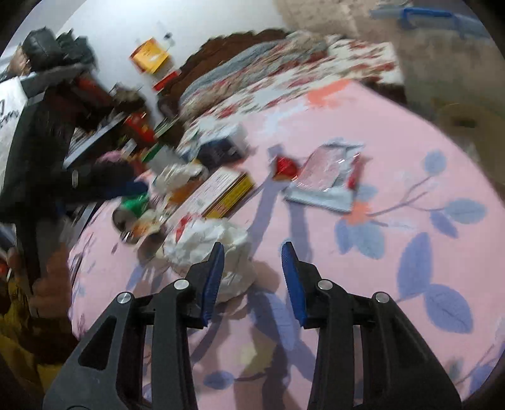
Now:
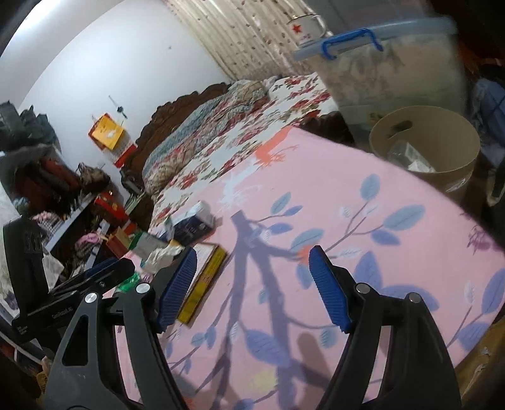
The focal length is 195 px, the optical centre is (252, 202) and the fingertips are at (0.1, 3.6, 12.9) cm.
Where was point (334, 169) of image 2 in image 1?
[397, 130]
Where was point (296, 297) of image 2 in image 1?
[328, 260]
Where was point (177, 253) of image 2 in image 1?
[196, 173]
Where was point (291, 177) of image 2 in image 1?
[344, 125]
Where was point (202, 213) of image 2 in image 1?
[236, 136]
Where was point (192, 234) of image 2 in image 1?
[219, 158]
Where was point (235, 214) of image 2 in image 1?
[273, 146]
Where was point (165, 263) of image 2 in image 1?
[179, 182]
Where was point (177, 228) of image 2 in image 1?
[203, 147]
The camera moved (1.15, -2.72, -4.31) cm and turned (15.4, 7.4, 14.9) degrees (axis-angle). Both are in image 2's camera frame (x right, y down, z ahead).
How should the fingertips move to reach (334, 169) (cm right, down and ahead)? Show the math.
Same point in image 1: (397, 130)
Lens distortion: too large to triangulate
Depth ≈ 27.0 cm
Right of the camera ≈ 12.3 cm
Down from the camera ≈ -5.0 cm
From the fingertips = (right, down, depth) - fingertips = (12.3, -5.0, 27.0) - (0.1, 3.6, 12.9) = (12.2, -8.6, 14.1) cm
Between the fingers? no
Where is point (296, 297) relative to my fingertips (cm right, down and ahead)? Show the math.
Same point in image 1: (328, 260)
Lens distortion: large, but it mostly cancels out here
Corrected for the turn = (328, 260) rotated by (-15.4, -7.4, -14.9) degrees = (327, 298)
Parallax in x = 327 - 296 = 31 px
Pixels from centre = 327 - 252 = 75 px
Depth = (focal length × move right - pixels from centre × move ahead) / parallax = (195 × 1.15 - 75 × (-4.31)) / 31 = (224.25 - (-323.25)) / 31 = 547.5 / 31 = 17.7 cm
Right of the camera ≈ 4.4 cm
Down from the camera ≈ 9.6 cm
From the fingertips = (right, down, depth) - fingertips = (4.4, 9.6, 17.7) - (0.1, 3.6, 12.9) = (4.3, 6.0, 4.8) cm
Between the fingers? no
